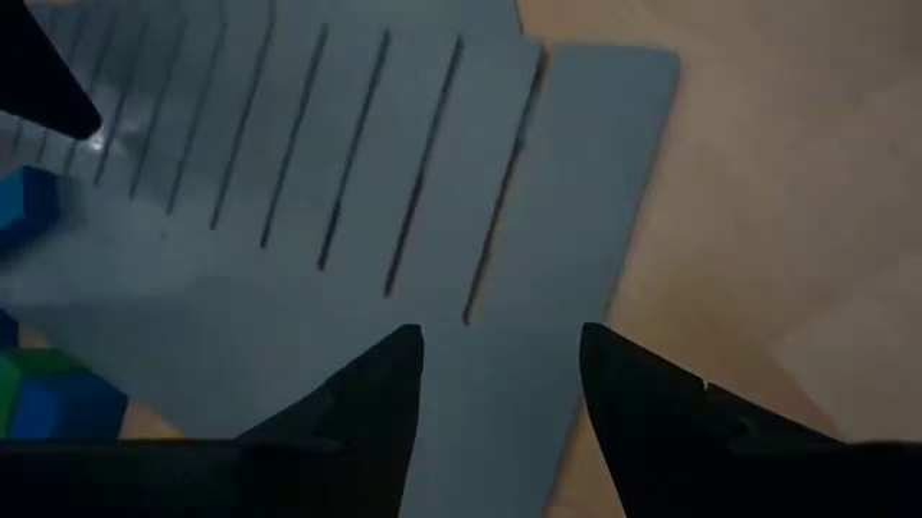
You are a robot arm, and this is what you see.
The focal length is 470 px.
Sorting detections by x ascending, would the blue block seen at (30,213) come after or before an object sitting exactly at the image centre? Answer: before
Which way should the camera turn, left or right, for the blue block seen at (30,213) to still be visible after whatever is at the centre of the current view has left the frame? Answer: left
If your eyes travel down the frame, which of the green block seen at (23,361) or the blue block seen at (30,213) is the final one they meet? Answer: the green block
